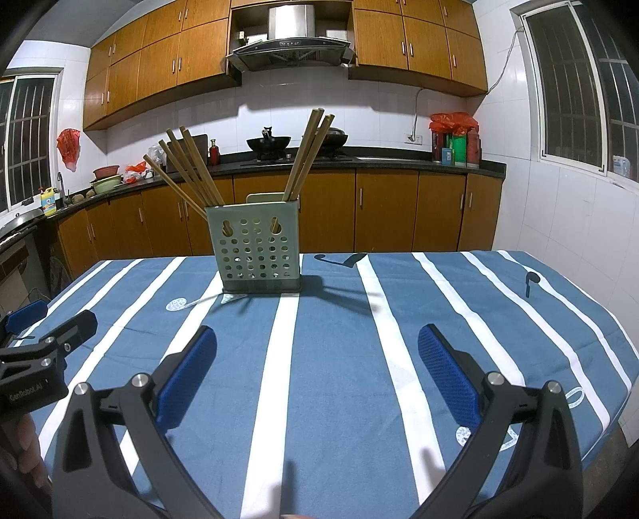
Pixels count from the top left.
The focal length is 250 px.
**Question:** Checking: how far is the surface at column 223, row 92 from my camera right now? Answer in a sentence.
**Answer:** I'd estimate 1.62 m.

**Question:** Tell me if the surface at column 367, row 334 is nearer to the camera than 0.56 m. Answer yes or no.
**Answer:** yes

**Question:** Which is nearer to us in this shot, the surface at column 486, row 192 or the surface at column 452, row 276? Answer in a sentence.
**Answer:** The surface at column 452, row 276 is closest.

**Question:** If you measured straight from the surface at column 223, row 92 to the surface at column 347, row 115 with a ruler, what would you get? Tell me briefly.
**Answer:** Roughly 1.08 m in a straight line.

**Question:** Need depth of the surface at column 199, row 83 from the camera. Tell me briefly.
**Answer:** 1.34 m or so.

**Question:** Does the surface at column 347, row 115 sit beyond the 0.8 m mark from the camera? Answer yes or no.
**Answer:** yes

